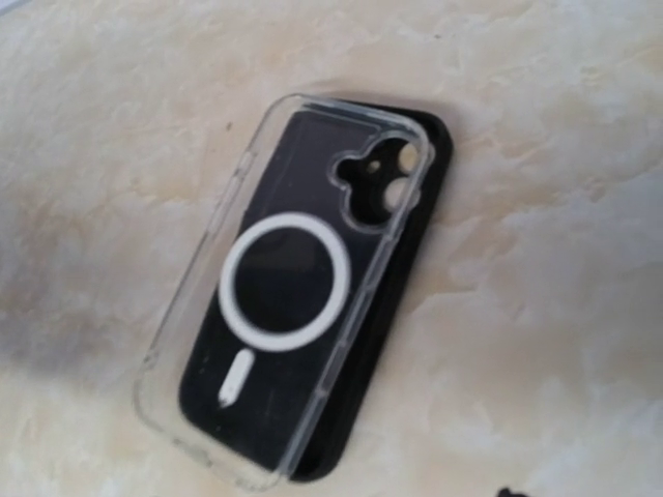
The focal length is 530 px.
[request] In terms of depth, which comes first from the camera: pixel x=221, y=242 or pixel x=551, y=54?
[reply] It looks like pixel x=551, y=54 is nearer.
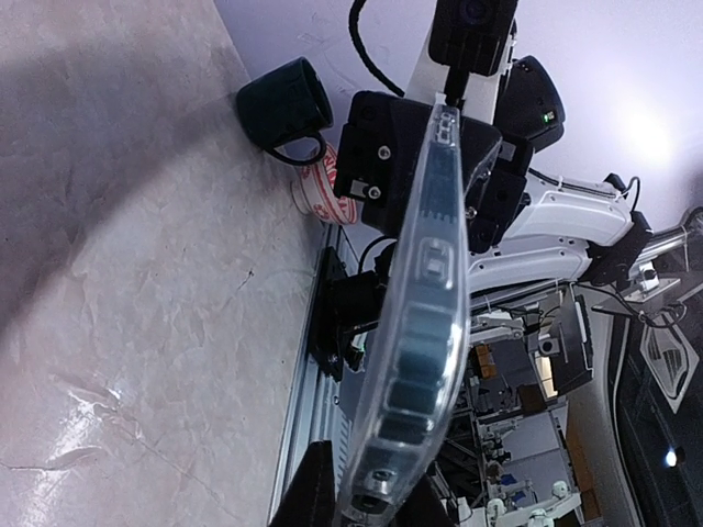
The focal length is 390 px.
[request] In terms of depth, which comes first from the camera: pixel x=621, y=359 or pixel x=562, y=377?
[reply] It looks like pixel x=562, y=377 is nearer.
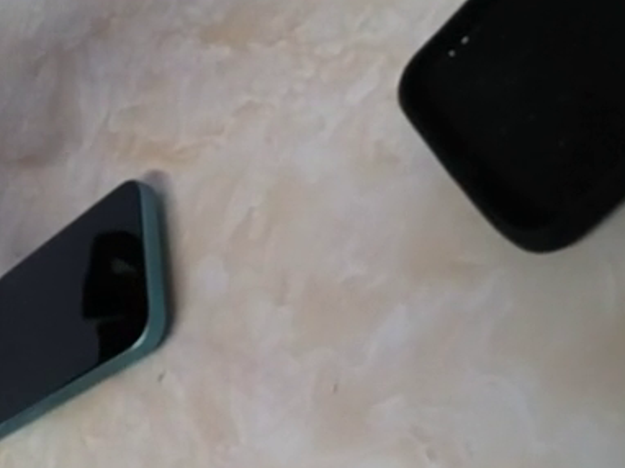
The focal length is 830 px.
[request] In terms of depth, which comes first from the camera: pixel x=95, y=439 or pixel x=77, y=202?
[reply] It looks like pixel x=95, y=439 is nearer.
